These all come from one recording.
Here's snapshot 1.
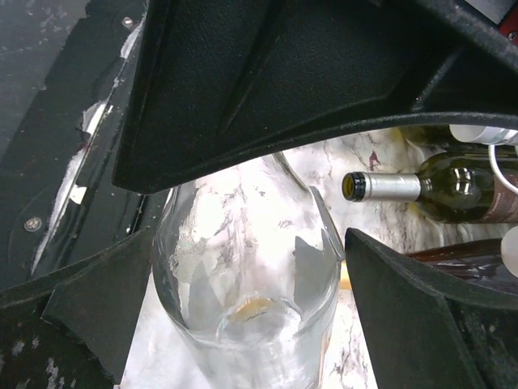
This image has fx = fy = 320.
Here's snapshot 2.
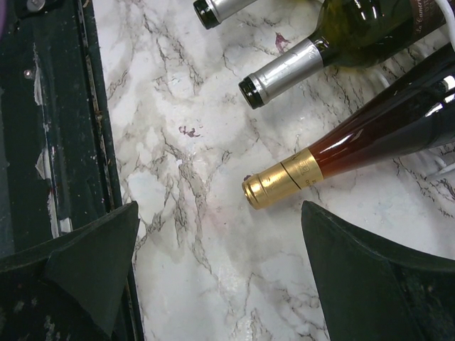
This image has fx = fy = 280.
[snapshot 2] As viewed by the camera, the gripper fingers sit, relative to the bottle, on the left.
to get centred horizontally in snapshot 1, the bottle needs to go left.
